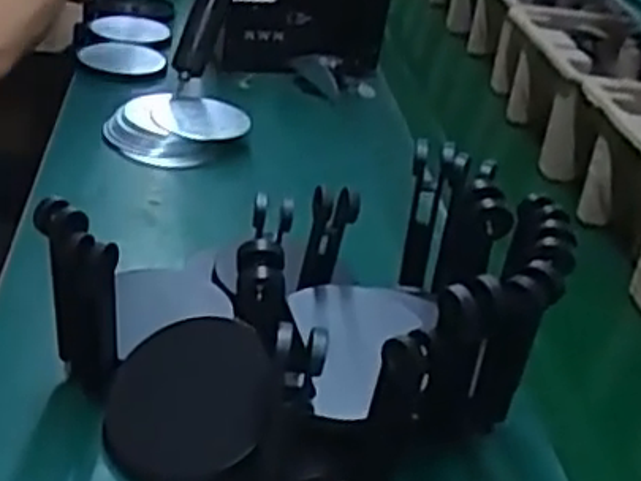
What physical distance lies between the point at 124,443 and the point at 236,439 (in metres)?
0.068

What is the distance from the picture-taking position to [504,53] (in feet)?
3.835

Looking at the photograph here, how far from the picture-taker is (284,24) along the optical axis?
1.058 meters

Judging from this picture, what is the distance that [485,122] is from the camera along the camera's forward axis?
3.897 ft

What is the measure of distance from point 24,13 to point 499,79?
0.583m

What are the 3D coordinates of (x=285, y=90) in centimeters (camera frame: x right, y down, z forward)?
(-4.2, -17.0, 107.8)

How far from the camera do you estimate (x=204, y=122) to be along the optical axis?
2.950 ft

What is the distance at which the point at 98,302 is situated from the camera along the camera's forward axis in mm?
500

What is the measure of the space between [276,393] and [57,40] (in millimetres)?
894

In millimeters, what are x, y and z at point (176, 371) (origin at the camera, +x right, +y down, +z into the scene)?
(-82, 74, 530)

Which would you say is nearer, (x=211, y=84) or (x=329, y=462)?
(x=329, y=462)

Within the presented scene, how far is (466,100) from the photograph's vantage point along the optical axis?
1356 millimetres

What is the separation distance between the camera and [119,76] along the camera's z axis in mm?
998

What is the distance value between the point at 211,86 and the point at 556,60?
1.118ft

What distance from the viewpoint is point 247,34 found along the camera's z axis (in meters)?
1.064

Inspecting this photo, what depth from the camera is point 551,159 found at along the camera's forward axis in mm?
969

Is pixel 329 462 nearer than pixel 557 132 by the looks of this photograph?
Yes

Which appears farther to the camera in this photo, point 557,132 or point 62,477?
point 557,132

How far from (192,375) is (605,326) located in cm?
39.6

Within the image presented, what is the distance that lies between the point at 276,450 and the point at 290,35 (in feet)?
2.222

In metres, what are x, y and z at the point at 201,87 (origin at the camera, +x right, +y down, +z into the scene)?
(-0.123, -0.158, 0.966)
